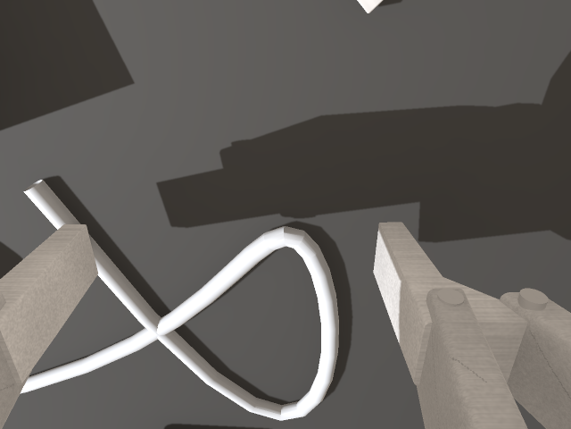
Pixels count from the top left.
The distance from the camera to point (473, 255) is 12.6 centimetres.
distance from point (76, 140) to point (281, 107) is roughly 6.0 centimetres
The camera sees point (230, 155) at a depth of 11.3 centimetres.
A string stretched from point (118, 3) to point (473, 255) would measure 11.8 centimetres.
